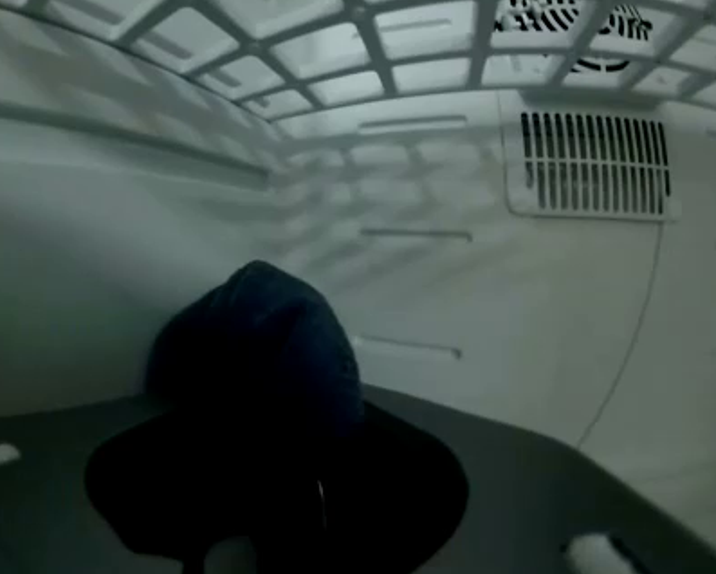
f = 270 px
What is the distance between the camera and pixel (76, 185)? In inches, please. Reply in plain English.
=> Pixel (76, 185) lies at roughly 1.8 inches from the camera.
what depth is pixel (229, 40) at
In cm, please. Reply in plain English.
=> In camera coordinates, pixel (229, 40) has a depth of 5.8 centimeters.
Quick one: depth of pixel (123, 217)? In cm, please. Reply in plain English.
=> The camera is separated from pixel (123, 217) by 6.2 centimeters.
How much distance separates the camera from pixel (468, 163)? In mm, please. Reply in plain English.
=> From the lens, pixel (468, 163) is about 132 millimeters away.
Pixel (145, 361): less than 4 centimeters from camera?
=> Nope
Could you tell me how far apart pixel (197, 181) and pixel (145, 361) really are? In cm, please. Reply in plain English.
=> Going straight from pixel (197, 181) to pixel (145, 361) covers 7.2 centimeters.
